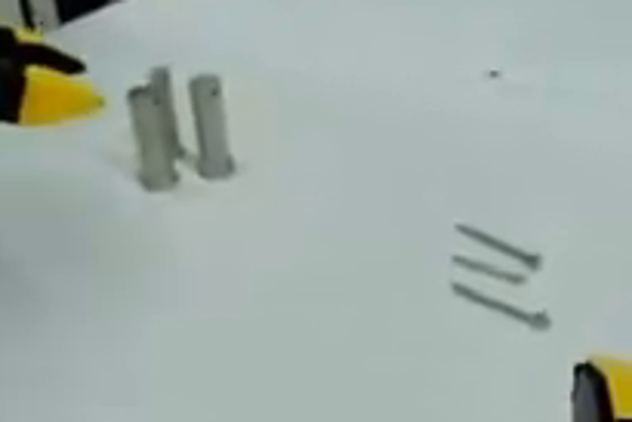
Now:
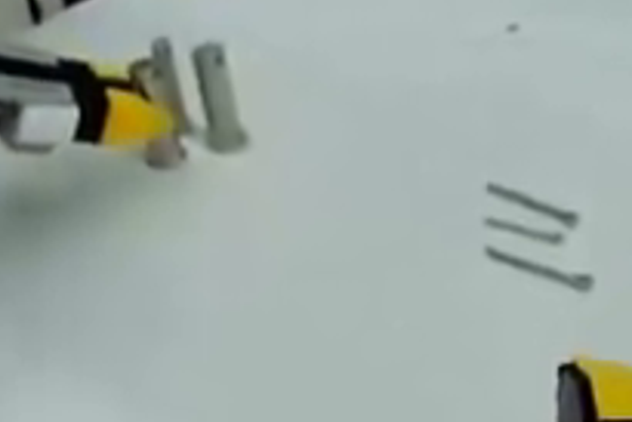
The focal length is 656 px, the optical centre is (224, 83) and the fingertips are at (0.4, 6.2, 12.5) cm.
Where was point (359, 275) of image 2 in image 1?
[334, 303]
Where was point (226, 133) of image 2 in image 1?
[216, 161]
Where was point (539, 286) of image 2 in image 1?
[500, 323]
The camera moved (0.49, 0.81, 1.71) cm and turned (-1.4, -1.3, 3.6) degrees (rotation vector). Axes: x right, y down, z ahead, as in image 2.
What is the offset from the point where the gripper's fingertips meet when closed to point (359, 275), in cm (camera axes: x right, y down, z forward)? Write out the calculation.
In image 1: (334, 303)
Lens distortion: small
Without the rotation = (334, 303) rotated by (1.4, 1.3, -3.6) degrees = (362, 278)
Disparity in x = 362 - 359 = 3 px, too small to triangulate
Depth by eye ≈ 27.4 cm
Right of the camera ≈ 5.9 cm
Down from the camera ≈ 8.4 cm
Offset = (right, down, depth) - fingertips = (5.9, 8.4, 27.4) - (0.4, 6.2, 12.5) = (5.5, 2.2, 14.9) cm
Would closing now pinch that exact spot? no
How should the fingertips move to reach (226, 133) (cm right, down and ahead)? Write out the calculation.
In image 1: (216, 161)
Lens distortion: too large to triangulate
Depth by eye ≈ 38.8 cm
Right of the camera = (x - centre x) × depth / focal length = (226 - 224) × 38.8 / 656 = 0.1 cm
Down from the camera = (y - centre y) × depth / focal length = (133 - 83) × 38.8 / 656 = 3.0 cm
Offset = (right, down, depth) - fingertips = (0.1, 3.0, 38.8) - (0.4, 6.2, 12.5) = (-0.3, -3.2, 26.3) cm
Would closing now pinch that exact spot? no
